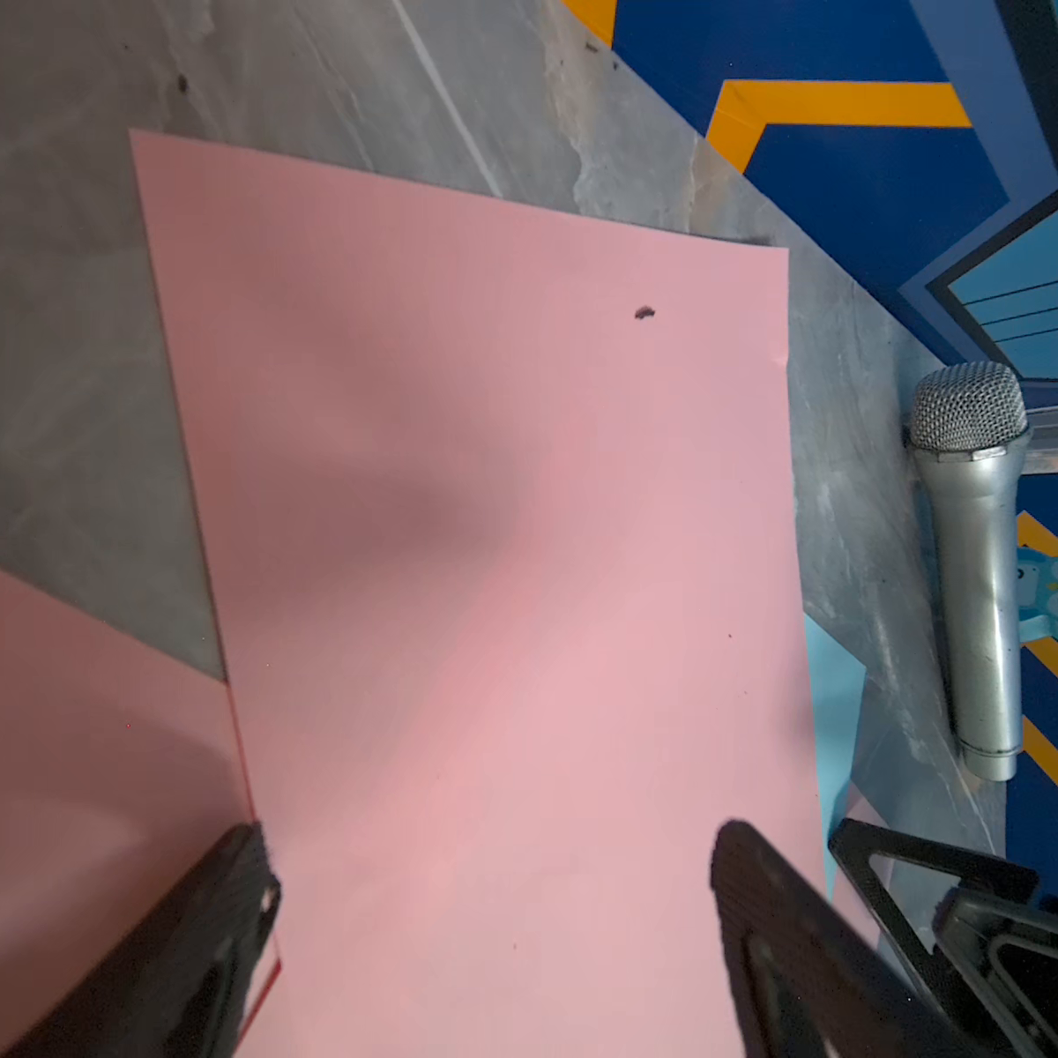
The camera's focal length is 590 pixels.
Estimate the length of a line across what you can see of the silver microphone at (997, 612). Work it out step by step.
Actual span ≈ 21.4 cm
Edges: (958, 365), (1019, 751)
Span in the image = √((1019 − 958)² + (751 − 365)²) = 391 px
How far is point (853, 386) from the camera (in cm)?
27.0
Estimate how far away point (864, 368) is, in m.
0.278
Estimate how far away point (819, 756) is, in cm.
24.3
